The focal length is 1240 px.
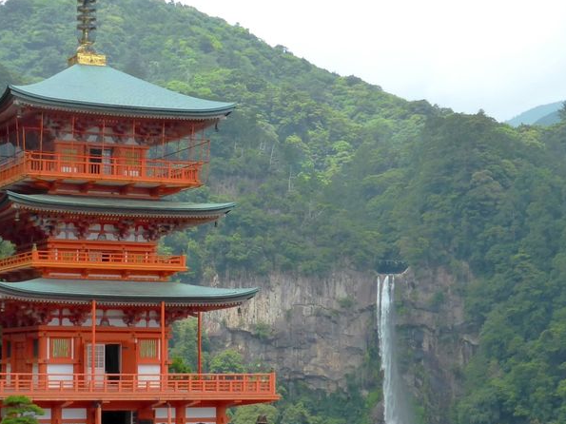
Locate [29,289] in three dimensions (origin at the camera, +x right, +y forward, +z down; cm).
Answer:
(-685, 3305, 209)

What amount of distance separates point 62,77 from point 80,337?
335 inches

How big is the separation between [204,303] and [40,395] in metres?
5.78

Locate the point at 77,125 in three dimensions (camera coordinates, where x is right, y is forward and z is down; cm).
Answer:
(-609, 3650, -259)

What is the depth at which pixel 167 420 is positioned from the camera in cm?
3436

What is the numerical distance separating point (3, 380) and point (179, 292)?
5.84m

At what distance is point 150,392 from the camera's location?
3333cm

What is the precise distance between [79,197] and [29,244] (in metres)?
2.61

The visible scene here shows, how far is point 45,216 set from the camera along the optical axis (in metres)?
35.4

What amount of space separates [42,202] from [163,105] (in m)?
4.77

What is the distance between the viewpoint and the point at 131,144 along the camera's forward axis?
37.2 m

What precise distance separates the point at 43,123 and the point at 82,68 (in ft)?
11.8

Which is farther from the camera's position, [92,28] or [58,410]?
[92,28]

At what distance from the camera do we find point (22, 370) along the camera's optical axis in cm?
3589

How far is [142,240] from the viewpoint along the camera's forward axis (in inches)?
1467

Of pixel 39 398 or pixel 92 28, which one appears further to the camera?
pixel 92 28

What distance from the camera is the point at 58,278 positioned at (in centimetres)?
3565

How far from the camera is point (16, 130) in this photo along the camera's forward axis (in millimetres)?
36627

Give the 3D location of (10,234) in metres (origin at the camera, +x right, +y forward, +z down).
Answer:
(-8.40, 37.81, 0.69)

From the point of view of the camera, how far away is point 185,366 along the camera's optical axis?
41.7m
